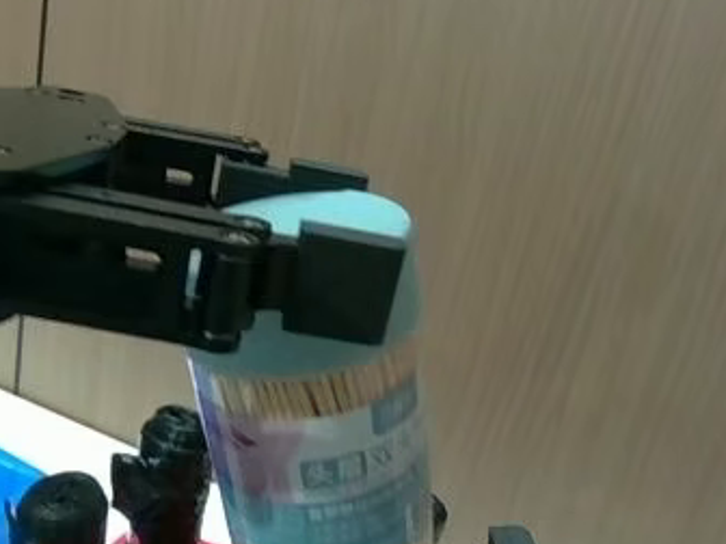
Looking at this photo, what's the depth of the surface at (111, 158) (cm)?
15.2 cm
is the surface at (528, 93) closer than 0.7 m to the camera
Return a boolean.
true
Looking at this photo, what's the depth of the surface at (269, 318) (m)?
0.148 m
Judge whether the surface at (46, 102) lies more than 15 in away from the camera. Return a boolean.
false
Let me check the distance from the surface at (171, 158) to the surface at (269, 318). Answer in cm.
6.2 cm
